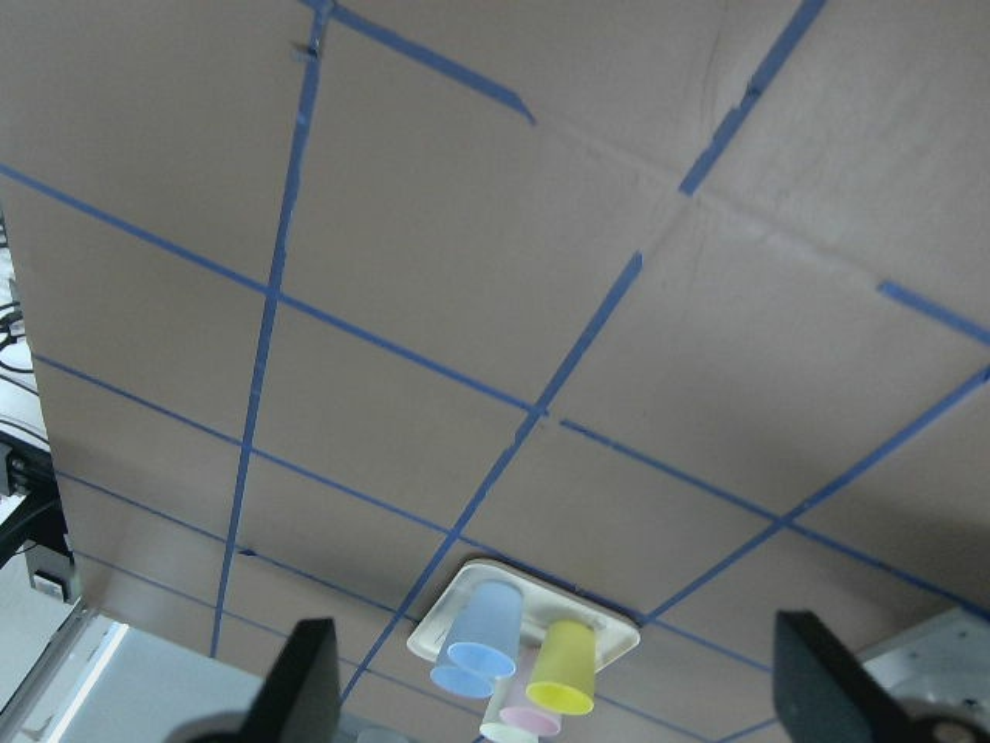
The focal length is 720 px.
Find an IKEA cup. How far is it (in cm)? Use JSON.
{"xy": [562, 681], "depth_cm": 76.9}
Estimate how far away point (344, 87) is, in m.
0.440
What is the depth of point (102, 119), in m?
0.496
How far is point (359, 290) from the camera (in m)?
0.554
